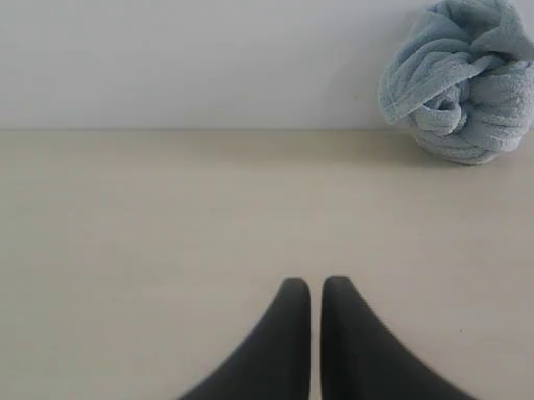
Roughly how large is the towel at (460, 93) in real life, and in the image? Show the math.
Physical size ≈ 17.5 cm
Edge pixels: (425, 148), (515, 9)
Apparent size = sqrt((515 - 425)^2 + (148 - 9)^2) = 166 px
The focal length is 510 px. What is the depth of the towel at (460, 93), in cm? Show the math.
Distance = focal length * physical size / apparent size = 510 * 17.5 / 166 = 53.8 cm
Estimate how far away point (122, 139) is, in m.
0.671
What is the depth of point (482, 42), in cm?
51.9
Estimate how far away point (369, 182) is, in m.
0.580
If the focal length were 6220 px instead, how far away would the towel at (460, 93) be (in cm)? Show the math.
Distance = focal length * physical size / apparent size = 6220 * 17.5 / 166 = 655.7 cm
